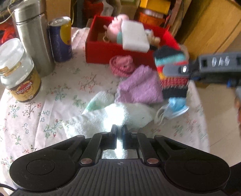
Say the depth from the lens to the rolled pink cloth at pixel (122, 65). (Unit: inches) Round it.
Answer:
9 in.
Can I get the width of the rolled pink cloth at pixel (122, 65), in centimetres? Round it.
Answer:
5 cm.
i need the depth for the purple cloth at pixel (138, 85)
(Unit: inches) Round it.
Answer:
9 in.
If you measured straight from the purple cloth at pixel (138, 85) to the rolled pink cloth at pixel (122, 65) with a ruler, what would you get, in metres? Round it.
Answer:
0.06 m.
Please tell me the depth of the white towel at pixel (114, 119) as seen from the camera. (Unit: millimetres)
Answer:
165 mm.
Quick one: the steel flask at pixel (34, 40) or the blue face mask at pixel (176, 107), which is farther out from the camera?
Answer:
The blue face mask.
